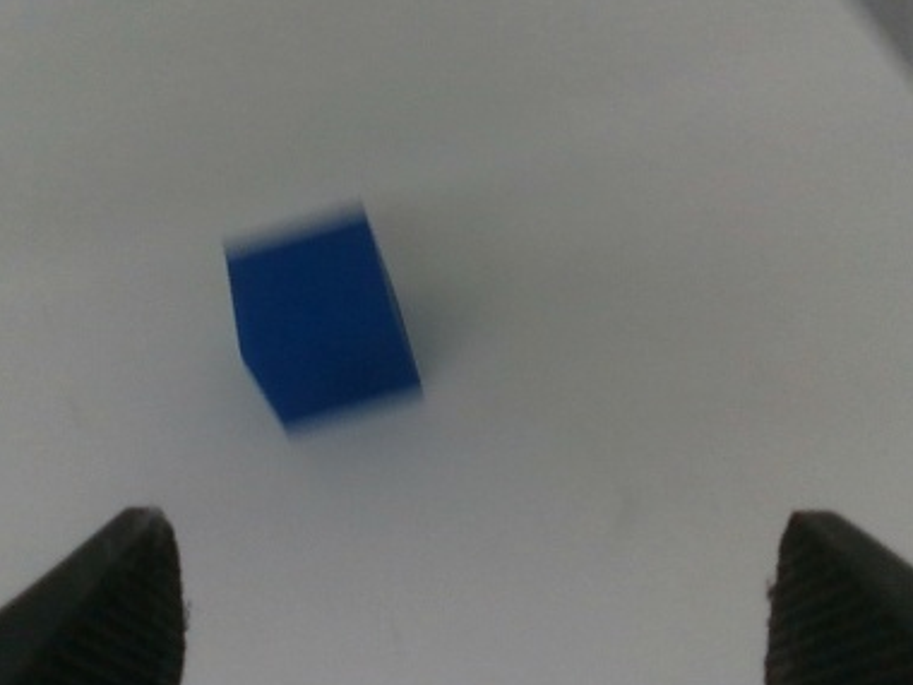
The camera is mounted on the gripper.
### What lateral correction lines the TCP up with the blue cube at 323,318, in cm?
left: 3.6

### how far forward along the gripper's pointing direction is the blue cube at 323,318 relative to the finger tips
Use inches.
8.6

